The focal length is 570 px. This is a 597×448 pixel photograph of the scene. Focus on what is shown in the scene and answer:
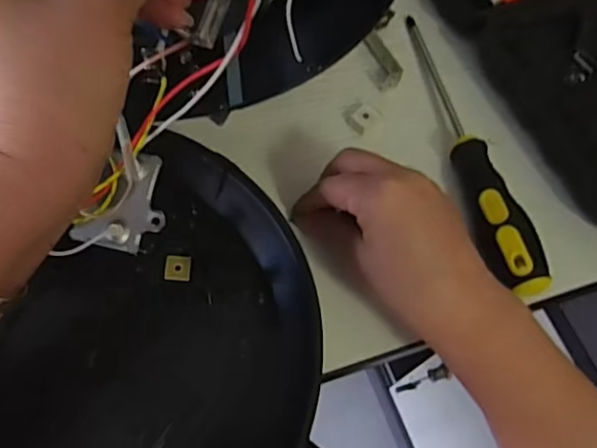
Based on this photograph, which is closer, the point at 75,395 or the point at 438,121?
the point at 75,395

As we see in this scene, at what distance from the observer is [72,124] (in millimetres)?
189

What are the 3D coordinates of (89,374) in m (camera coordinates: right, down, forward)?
(-0.114, 0.082, 0.300)

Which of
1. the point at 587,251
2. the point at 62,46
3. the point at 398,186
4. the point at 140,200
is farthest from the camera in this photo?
the point at 587,251

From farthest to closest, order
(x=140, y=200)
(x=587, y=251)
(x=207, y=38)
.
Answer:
(x=587, y=251), (x=140, y=200), (x=207, y=38)

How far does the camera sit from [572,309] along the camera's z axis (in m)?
0.477

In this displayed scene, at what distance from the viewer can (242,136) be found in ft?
1.263

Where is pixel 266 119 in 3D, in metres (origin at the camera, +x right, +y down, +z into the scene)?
(-0.023, -0.071, 0.392)

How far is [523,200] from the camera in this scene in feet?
1.268

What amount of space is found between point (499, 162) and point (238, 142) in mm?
175

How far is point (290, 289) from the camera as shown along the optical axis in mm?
313

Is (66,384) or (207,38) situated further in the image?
(66,384)

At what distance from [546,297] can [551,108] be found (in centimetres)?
13.1

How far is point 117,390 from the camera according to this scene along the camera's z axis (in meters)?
0.299

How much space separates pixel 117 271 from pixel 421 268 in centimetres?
17.0

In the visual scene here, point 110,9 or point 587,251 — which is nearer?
point 110,9

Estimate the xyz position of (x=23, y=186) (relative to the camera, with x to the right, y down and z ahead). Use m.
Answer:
(-0.093, -0.013, 0.185)

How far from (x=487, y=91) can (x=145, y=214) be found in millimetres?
255

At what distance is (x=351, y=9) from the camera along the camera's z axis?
31.0 cm

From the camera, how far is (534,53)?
16.27 inches

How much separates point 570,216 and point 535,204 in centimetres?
2.2

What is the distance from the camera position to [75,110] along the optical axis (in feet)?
0.615

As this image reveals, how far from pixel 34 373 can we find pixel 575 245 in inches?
13.08
